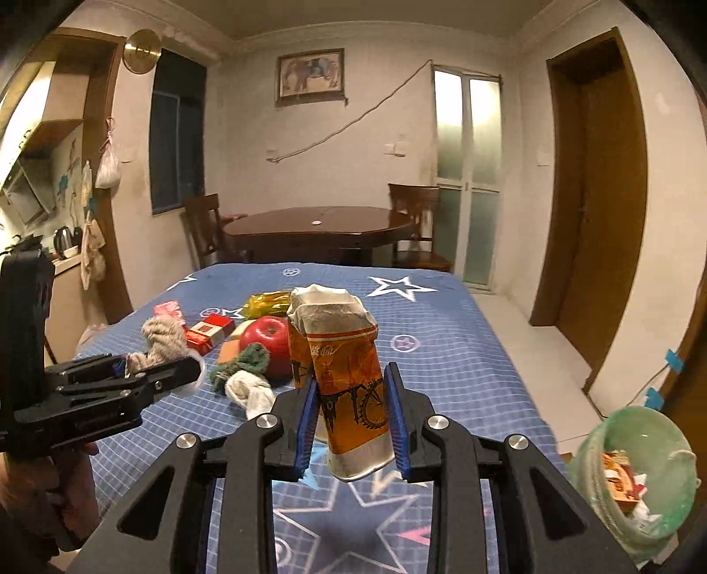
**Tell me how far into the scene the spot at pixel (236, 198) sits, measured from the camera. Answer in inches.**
85.5 in

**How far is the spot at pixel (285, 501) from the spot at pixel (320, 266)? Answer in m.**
0.584 m

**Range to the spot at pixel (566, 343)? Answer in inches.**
60.7 in

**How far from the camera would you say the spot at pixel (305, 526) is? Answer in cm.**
14.8 cm

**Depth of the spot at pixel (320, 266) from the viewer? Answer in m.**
0.695 m

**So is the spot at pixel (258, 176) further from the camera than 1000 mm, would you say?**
Yep

